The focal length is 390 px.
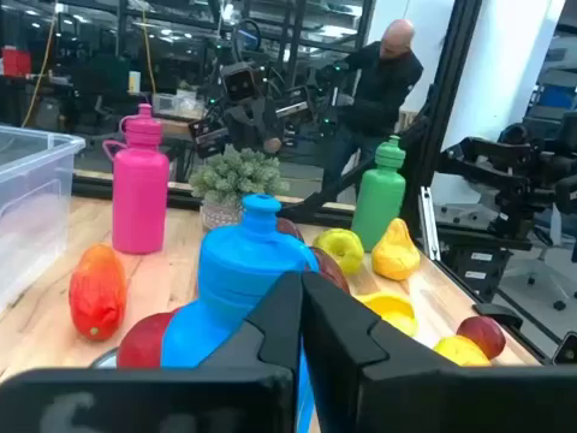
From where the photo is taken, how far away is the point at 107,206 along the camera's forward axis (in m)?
0.639

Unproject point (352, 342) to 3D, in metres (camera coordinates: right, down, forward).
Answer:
(0.011, 0.021, 0.067)

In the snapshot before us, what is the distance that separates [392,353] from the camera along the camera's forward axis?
62mm

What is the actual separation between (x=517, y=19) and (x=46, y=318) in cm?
412.3

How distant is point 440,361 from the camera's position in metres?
0.061

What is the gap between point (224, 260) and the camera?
0.125 m

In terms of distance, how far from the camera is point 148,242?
51.6 centimetres

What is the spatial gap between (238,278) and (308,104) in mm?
507

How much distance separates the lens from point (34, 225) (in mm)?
401

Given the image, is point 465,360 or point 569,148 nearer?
point 465,360

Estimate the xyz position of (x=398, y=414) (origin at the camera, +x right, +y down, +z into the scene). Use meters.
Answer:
(0.014, 0.025, 0.048)

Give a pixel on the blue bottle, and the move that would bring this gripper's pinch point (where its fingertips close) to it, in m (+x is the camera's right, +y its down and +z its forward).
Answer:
(243, 271), offset (-0.019, -0.003, 0.012)

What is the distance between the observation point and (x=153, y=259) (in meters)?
0.499

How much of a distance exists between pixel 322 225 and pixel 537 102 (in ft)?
12.865

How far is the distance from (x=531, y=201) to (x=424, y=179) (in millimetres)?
264

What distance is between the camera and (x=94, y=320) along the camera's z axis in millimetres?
333

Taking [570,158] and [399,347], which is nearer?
[399,347]

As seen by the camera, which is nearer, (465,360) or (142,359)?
(142,359)
